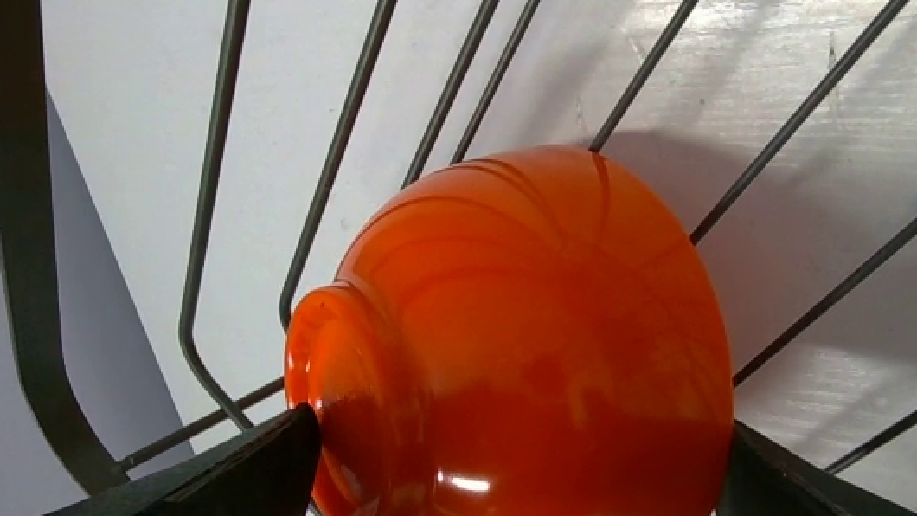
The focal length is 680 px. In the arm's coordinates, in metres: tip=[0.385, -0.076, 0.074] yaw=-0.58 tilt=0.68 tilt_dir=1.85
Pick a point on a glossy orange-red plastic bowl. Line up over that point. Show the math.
Glossy orange-red plastic bowl: at (511, 366)
Spot straight below the gripper: (513, 429)
Offset right in the picture ≈ 0.012 m
Offset up in the picture ≈ 0.028 m
Picture right, in the arm's axes = (cos(yaw), sin(yaw)) = (cos(-0.58), sin(-0.58)) = (0.836, -0.548)
Picture up, in the arm's axes = (-sin(yaw), cos(yaw)) = (0.548, 0.836)
Move = offset right * picture right + offset up * picture up = 0.012 * (0.836, -0.548) + 0.028 * (0.548, 0.836) = (0.025, 0.017) m
Goal = tip + move = (0.385, -0.076) + (0.025, 0.017) = (0.410, -0.059) m
Distance to move = sqrt(0.025^2 + 0.017^2) = 0.030 m
Lined up before moving (within 0.02 m)? 0.030 >= 0.02, so no
